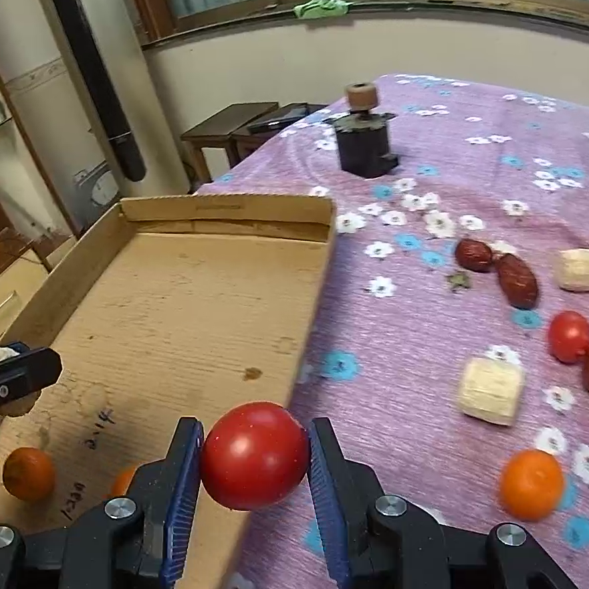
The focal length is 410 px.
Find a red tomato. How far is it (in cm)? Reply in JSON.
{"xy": [253, 455], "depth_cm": 10.2}
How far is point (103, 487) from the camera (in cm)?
20.7
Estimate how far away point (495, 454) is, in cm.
17.6
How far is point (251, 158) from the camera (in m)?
0.465
